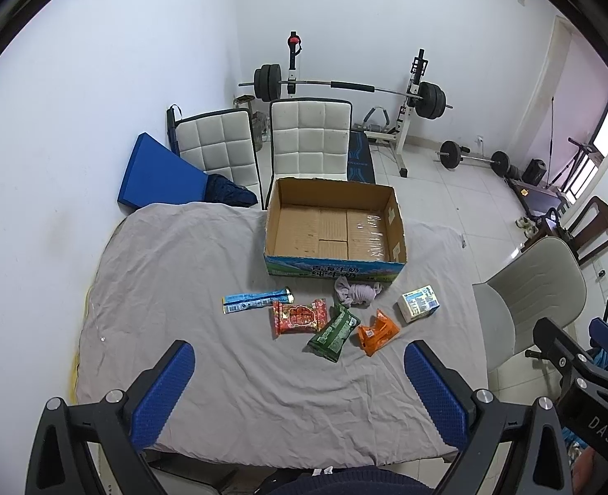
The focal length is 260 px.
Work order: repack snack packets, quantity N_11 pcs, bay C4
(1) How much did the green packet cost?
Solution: I can't tell the green packet's price from the photo.
(2) Which is farther away in this picture, the point at (163, 160) or the point at (187, 188)?
Solution: The point at (187, 188)
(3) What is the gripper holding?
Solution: The gripper isn't holding anything.
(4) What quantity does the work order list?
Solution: N_11 pcs
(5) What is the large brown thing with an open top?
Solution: It is an open cardboard box.
(6) What distance separates the grey-clothed table at (165, 275) from the camera?
Solution: 63.6 centimeters
(7) The point at (236, 401) or the crumpled grey cloth at (357, 294): which one is nearer the camera?
Solution: The point at (236, 401)
